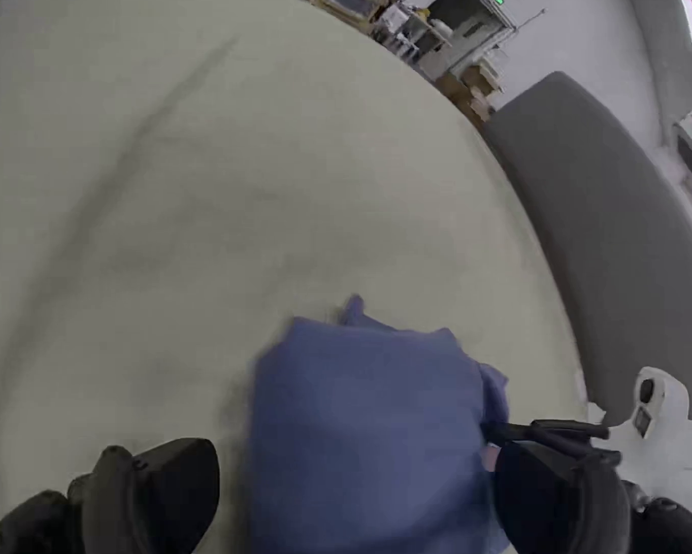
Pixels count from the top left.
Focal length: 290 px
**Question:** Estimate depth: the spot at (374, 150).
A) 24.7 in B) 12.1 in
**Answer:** B) 12.1 in

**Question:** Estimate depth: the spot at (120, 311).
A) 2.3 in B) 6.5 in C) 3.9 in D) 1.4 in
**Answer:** C) 3.9 in

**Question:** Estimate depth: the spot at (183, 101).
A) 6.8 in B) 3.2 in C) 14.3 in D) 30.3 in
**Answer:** A) 6.8 in

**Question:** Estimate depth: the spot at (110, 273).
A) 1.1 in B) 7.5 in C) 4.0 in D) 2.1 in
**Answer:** C) 4.0 in

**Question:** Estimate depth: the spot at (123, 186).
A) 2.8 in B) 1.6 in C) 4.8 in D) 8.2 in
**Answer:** C) 4.8 in

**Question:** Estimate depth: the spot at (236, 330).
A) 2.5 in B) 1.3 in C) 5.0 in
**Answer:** C) 5.0 in

